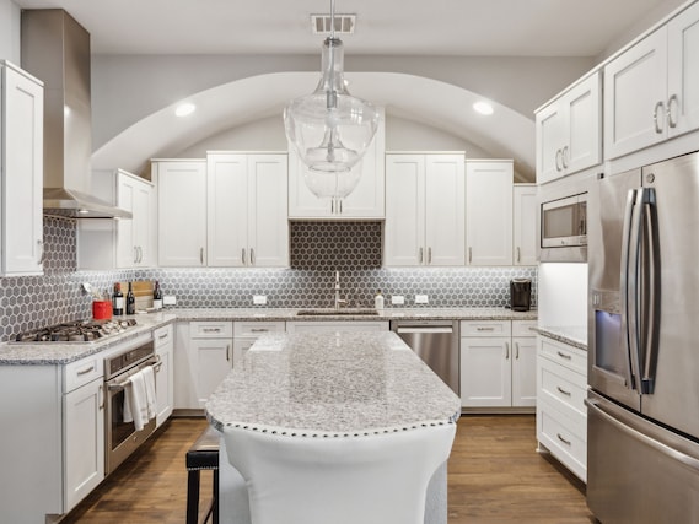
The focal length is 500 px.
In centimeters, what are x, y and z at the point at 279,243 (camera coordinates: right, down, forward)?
(-66, -17, 472)

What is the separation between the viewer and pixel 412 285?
16.8ft

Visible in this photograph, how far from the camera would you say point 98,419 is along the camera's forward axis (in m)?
2.87

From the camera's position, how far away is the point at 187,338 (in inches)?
174

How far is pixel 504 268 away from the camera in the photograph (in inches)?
202

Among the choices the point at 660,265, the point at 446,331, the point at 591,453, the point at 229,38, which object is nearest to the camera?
the point at 660,265

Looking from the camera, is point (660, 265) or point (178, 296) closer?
point (660, 265)

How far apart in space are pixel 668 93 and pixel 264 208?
3331 mm

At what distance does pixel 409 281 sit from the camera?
5.13m

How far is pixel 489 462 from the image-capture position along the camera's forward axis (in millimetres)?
3558

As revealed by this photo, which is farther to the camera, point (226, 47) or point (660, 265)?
point (226, 47)

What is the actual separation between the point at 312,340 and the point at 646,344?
1626 mm

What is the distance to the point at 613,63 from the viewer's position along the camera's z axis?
268cm

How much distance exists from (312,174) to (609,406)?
1.83 meters

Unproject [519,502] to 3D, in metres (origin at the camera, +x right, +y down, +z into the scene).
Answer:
(1.00, 1.42, 2.98)

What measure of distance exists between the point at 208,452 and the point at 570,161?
2644mm

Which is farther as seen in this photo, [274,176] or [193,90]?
[274,176]

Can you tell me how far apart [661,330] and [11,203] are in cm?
301

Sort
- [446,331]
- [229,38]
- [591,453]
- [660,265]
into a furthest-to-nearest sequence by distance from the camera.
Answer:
[446,331] > [229,38] > [591,453] > [660,265]

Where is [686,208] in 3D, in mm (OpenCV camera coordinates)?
(1279, -206, 1947)

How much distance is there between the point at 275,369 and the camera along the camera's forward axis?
2.13 m

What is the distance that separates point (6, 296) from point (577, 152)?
11.7 feet

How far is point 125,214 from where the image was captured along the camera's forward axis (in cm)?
362
